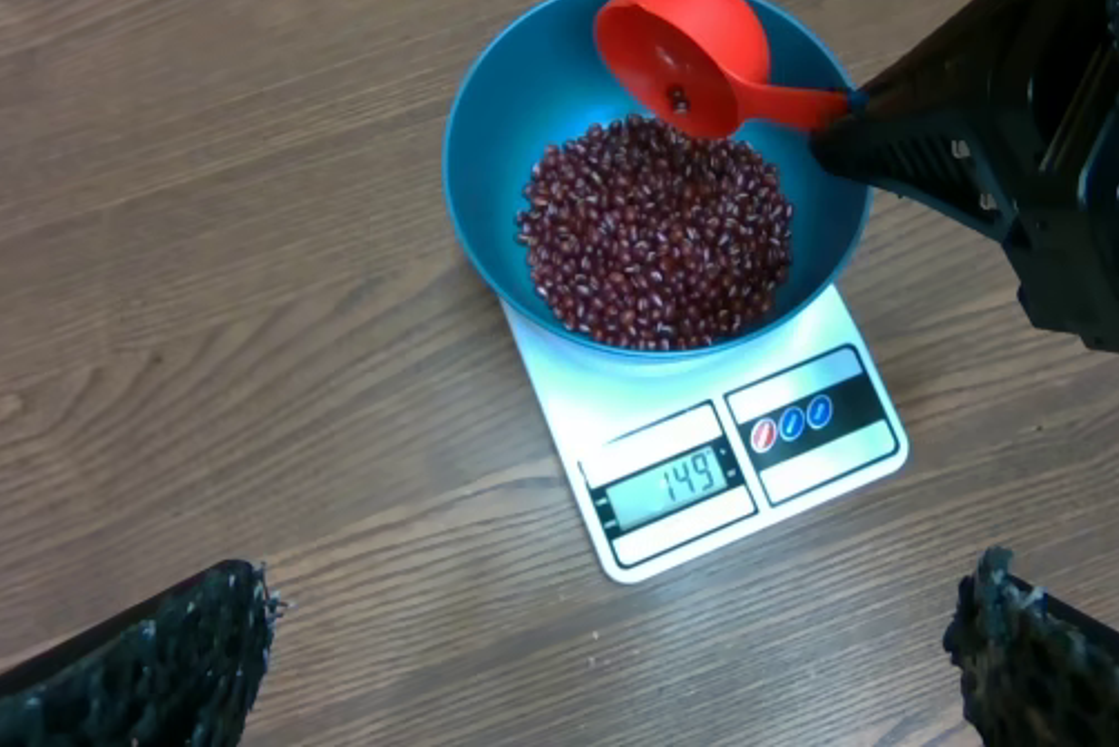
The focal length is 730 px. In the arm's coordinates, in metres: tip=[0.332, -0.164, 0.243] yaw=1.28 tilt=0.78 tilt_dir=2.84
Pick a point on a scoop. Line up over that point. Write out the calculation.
Scoop: at (680, 41)
Going straight down, the gripper lands at: (612, 593)
Error right in the image ~ 0.020 m
Error up in the image ~ 0.173 m
Image right, in the arm's axes = (cos(yaw), sin(yaw)) = (cos(1.28), sin(1.28)) = (0.287, 0.958)
Image up, in the arm's axes = (-sin(yaw), cos(yaw)) = (-0.958, 0.287)
Move = error right * image right + error up * image up = 0.020 * (0.287, 0.958) + 0.173 * (-0.958, 0.287) = (-0.160, 0.069) m
New position = tip + move = (0.332, -0.164) + (-0.160, 0.069) = (0.172, -0.095) m
Distance to move = sqrt((-0.160)**2 + 0.069**2) = 0.174 m
Lined up to begin with (within 0.02 m)? 0.174 >= 0.02, so no
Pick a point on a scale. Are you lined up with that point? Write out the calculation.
Scale: at (716, 442)
Going straight down, the gripper lands at: (612, 593)
Error right in the image ~ 0.047 m
Error up in the image ~ 0.066 m
Image right, in the arm's axes = (cos(yaw), sin(yaw)) = (cos(1.28), sin(1.28)) = (0.287, 0.958)
Image up, in the arm's axes = (-sin(yaw), cos(yaw)) = (-0.958, 0.287)
Move = error right * image right + error up * image up = 0.047 * (0.287, 0.958) + 0.066 * (-0.958, 0.287) = (-0.050, 0.064) m
New position = tip + move = (0.332, -0.164) + (-0.050, 0.064) = (0.282, -0.100) m
Distance to move = sqrt((-0.050)**2 + 0.064**2) = 0.081 m
Lined up (within 0.02 m)? 0.081 >= 0.02, so no
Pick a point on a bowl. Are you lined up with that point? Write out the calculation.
Bowl: at (538, 90)
Going straight down, the gripper lands at: (612, 593)
Error right in the image ~ -0.037 m
Error up in the image ~ 0.213 m
Image right, in the arm's axes = (cos(yaw), sin(yaw)) = (cos(1.28), sin(1.28)) = (0.287, 0.958)
Image up, in the arm's axes = (-sin(yaw), cos(yaw)) = (-0.958, 0.287)
Move = error right * image right + error up * image up = -0.037 * (0.287, 0.958) + 0.213 * (-0.958, 0.287) = (-0.215, 0.026) m
New position = tip + move = (0.332, -0.164) + (-0.215, 0.026) = (0.117, -0.138) m
Distance to move = sqrt((-0.215)**2 + 0.026**2) = 0.217 m
Lined up (within 0.02 m)? 0.217 >= 0.02, so no
